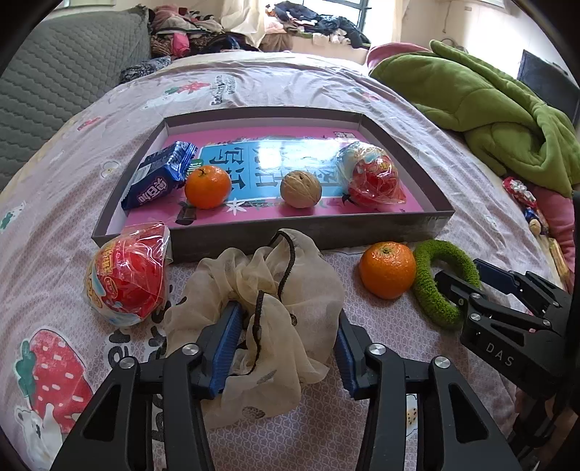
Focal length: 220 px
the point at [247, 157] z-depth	22.1 cm.
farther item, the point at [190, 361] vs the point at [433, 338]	The point at [433, 338].
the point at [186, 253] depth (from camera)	13.8 cm.
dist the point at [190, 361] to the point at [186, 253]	8.7 cm.
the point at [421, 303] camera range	13.8 cm.
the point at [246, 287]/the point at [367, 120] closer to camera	The point at [246, 287].
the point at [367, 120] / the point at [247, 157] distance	18.9 cm.
